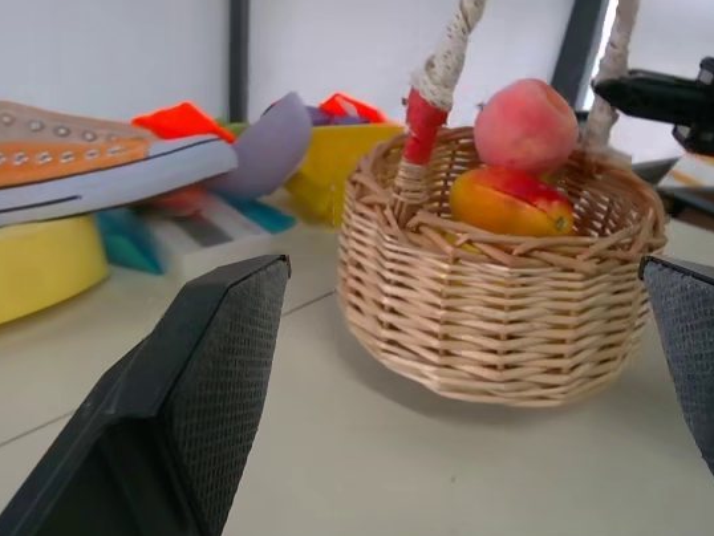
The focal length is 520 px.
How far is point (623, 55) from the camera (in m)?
0.332
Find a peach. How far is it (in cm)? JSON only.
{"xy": [527, 126], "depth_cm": 33.4}
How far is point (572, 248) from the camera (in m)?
0.257
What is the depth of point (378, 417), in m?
0.305
